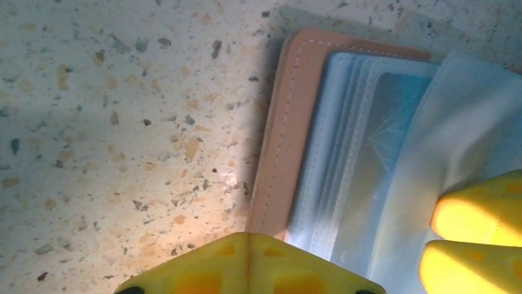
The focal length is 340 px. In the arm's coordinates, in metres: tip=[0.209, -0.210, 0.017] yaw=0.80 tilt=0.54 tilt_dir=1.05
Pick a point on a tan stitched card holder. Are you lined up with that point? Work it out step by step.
Tan stitched card holder: at (305, 54)
Spot straight below the gripper: (235, 237)
Error right in the image ≈ 0.017 m
Error up in the image ≈ 0.053 m
Image right, in the arm's axes = (cos(yaw), sin(yaw)) = (cos(0.80), sin(0.80)) = (0.697, 0.717)
Image up, in the arm's axes = (-sin(yaw), cos(yaw)) = (-0.717, 0.697)
Move = error right × image right + error up × image up = 0.017 × (0.697, 0.717) + 0.053 × (-0.717, 0.697) = (-0.026, 0.049) m
Goal = tip + move = (0.209, -0.210) + (-0.026, 0.049) = (0.183, -0.161) m
Distance to move = √((-0.026)² + 0.049²) = 0.055 m
Lined up (within 0.02 m)? 0.055 ≥ 0.02, so no
